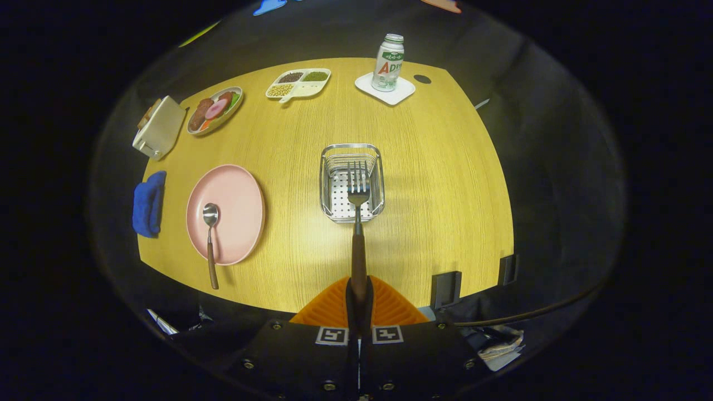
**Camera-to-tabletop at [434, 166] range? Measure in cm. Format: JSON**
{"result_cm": 32.5}

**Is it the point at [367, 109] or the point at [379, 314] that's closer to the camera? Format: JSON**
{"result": "point at [379, 314]"}

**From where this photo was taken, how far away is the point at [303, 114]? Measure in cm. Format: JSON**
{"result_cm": 34.6}

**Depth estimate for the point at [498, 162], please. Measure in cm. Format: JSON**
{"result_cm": 34.0}

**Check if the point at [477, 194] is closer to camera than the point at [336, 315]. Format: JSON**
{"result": false}

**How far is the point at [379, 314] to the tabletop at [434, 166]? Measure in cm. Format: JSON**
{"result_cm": 31.6}

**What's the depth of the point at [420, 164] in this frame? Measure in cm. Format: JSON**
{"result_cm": 32.4}

